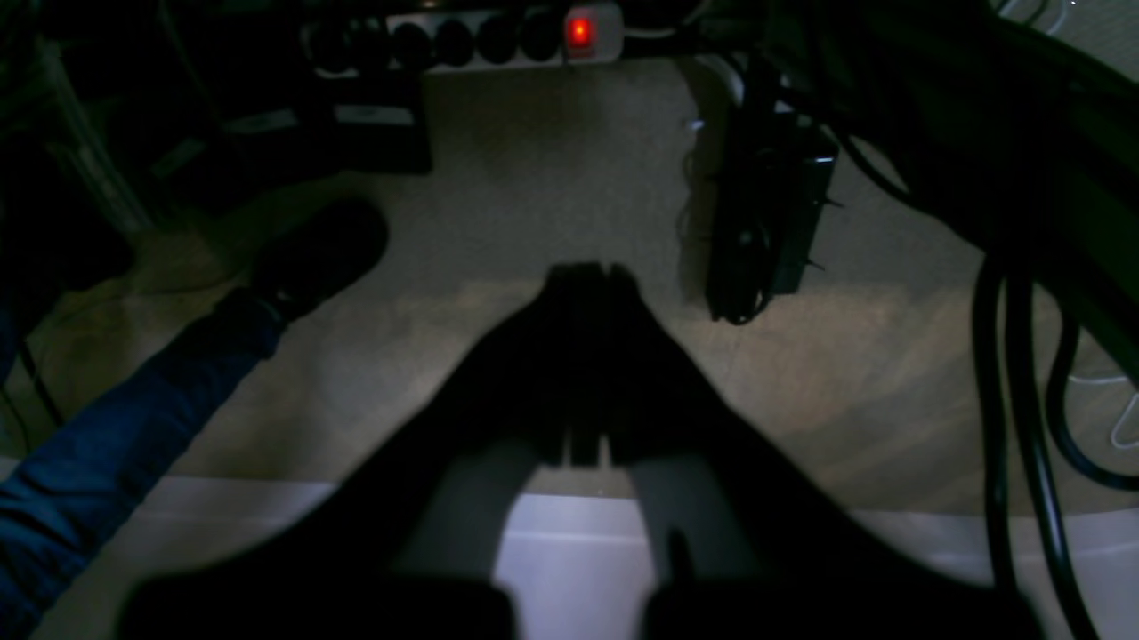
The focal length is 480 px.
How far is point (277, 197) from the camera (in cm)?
68.1
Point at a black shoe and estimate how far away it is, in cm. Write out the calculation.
Pixel: (313, 258)
Edge pixels: (261, 295), (382, 215)
Size in the image = √((382 - 261)² + (295 - 215)²) = 145 px
Actual size ≈ 19.3 cm
Distance from the camera = focal length · actual size / size in the image = 480 · 19.3 / 145 = 63.9 cm
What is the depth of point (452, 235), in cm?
70.8
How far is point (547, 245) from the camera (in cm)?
70.9
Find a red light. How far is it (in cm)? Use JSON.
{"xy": [579, 32], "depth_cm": 43.5}
